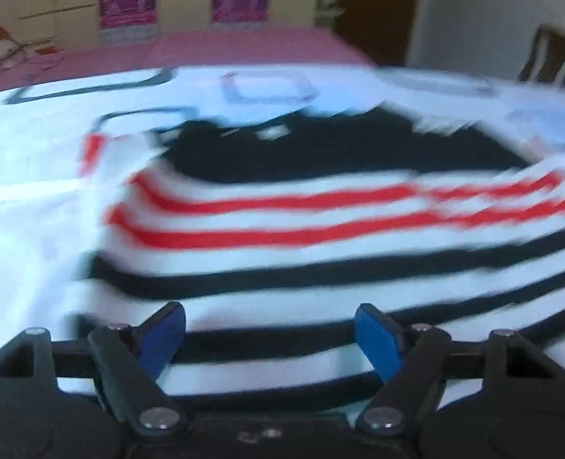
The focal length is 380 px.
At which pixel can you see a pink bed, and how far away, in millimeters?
(206,47), 1460 millimeters

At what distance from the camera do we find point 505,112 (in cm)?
48.9

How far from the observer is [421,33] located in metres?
2.991

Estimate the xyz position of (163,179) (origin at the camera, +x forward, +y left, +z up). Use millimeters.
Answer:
(244, 80, 33)

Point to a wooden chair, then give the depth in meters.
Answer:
(551, 53), 1.739 meters

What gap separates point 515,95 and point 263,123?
0.528 metres

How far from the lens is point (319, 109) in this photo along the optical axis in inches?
15.78

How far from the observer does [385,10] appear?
2.805 m

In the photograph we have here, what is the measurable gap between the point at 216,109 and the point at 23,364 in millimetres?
347

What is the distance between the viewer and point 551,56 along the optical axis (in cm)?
174.7

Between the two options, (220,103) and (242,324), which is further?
(220,103)

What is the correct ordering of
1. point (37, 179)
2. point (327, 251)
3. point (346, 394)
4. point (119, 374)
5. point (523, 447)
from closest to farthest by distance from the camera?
point (523, 447) → point (119, 374) → point (346, 394) → point (327, 251) → point (37, 179)

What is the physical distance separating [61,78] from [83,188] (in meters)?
1.379

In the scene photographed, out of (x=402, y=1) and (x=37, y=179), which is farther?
(x=402, y=1)

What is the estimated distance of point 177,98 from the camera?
0.401 metres

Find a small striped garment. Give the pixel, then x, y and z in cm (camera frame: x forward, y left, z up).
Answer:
(332, 221), at (23.1, -3.1, 0.5)

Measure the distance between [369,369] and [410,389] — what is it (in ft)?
0.328

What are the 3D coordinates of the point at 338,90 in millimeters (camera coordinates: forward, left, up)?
(459, -73, 177)

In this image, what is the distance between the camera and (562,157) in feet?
1.306

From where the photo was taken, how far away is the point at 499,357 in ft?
0.252
